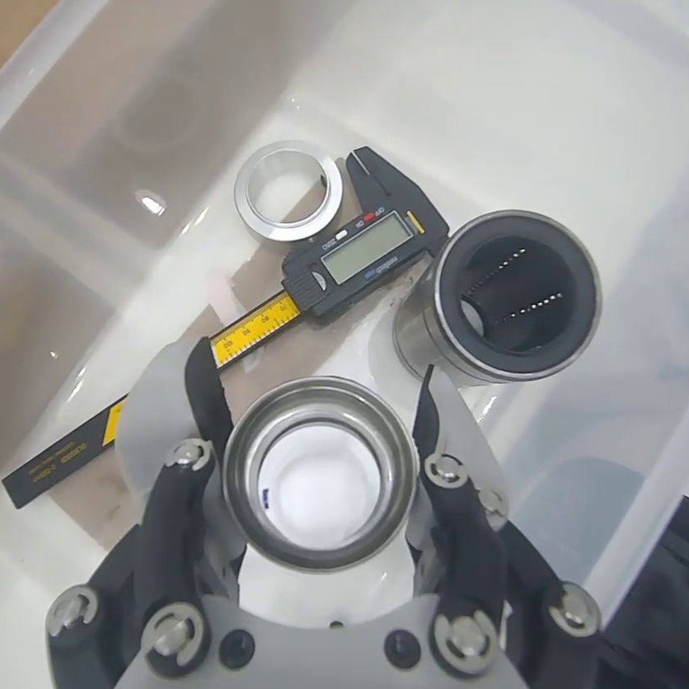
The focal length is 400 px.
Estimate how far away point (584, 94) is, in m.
0.194
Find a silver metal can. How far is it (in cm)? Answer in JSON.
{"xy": [464, 317], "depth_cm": 11.5}
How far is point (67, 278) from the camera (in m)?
0.146
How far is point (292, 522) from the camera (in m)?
0.093
